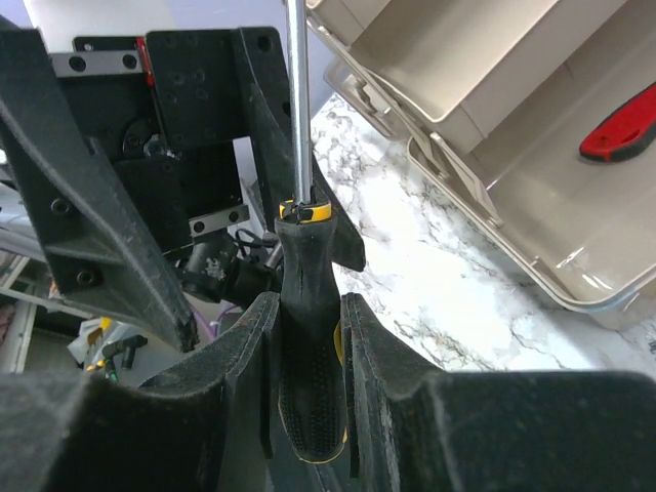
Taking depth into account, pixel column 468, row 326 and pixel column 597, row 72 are 26.4 cm apart.
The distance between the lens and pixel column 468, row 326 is 37.0 cm.
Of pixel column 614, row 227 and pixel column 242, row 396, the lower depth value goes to pixel column 242, row 396.
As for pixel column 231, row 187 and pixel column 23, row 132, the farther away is pixel column 231, row 187.
